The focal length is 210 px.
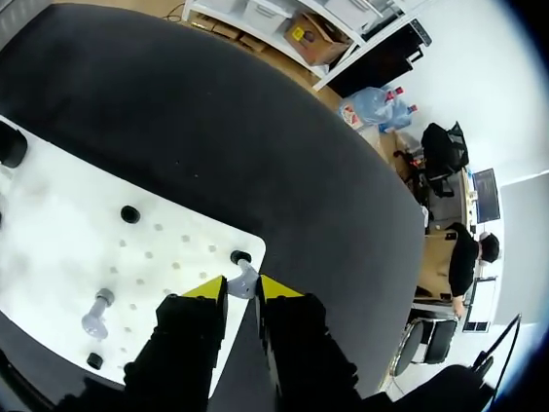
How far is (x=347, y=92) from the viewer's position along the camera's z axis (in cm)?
142.7

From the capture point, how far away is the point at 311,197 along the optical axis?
0.193 m

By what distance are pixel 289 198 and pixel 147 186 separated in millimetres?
116

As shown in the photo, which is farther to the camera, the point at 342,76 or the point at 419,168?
the point at 419,168

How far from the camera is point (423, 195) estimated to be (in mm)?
1763

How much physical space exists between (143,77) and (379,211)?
0.304 metres

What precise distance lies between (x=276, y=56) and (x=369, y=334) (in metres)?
1.648

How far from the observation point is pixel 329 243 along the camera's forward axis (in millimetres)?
198

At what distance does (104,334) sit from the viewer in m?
0.068

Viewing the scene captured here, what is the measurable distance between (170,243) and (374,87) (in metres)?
1.678

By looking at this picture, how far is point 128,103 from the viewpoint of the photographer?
0.119 metres

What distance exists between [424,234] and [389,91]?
126.0 centimetres

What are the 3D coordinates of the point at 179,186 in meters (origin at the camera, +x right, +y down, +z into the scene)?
(-0.068, -0.014, 0.136)

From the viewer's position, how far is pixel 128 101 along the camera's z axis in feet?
0.389

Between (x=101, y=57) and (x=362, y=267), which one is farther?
(x=362, y=267)

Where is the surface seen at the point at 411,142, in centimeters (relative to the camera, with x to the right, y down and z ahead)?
(155.6, -68.6, 185.8)

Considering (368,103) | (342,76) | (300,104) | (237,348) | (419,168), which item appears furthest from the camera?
(419,168)

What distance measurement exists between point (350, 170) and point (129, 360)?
284mm

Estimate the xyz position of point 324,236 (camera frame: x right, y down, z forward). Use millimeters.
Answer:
(49, 29, 196)

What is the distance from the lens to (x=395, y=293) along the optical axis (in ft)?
0.852

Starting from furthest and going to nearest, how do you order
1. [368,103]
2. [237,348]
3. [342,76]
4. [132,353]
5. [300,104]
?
[342,76]
[368,103]
[300,104]
[237,348]
[132,353]

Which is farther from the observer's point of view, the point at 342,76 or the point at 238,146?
the point at 342,76

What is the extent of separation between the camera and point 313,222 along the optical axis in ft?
0.627
